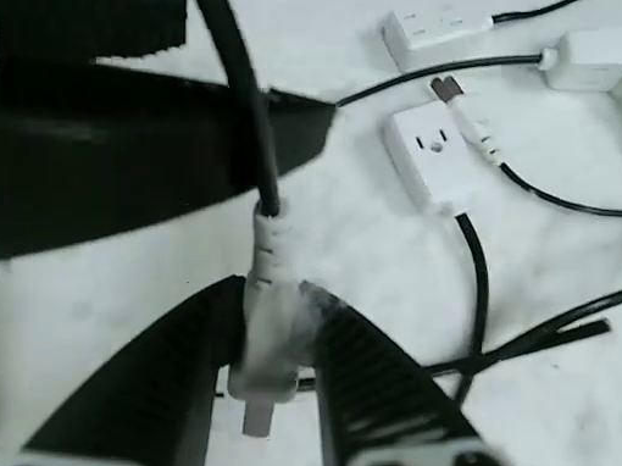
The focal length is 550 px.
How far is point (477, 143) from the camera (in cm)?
27.1
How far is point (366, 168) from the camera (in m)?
0.273
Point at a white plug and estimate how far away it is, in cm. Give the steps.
Pixel: (423, 139)
Opposite edges: (408, 109), (460, 214)
Span in pixels = √((460 - 408)² + (214 - 109)²) = 117 px
Actual span ≈ 5.6 cm
Distance from the camera = focal length · actual span / span in pixels = 550 · 5.6 / 117 = 26.3 cm
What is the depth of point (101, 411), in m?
0.089
